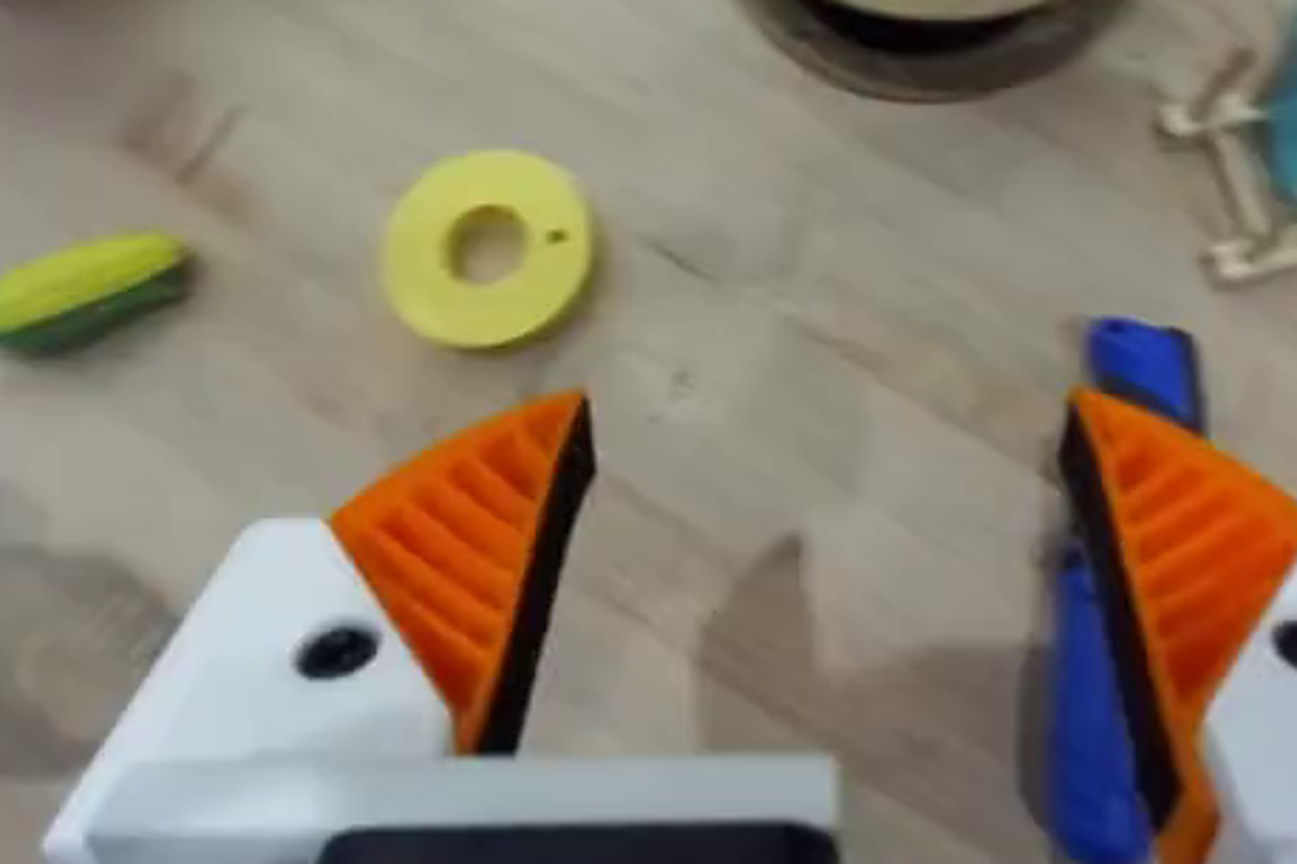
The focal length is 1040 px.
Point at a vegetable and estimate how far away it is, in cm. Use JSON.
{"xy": [75, 296], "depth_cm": 42.3}
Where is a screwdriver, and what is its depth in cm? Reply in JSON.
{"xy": [1139, 378], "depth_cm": 40.0}
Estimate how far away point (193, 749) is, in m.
0.129
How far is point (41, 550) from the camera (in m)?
0.425
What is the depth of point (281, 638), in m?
0.148
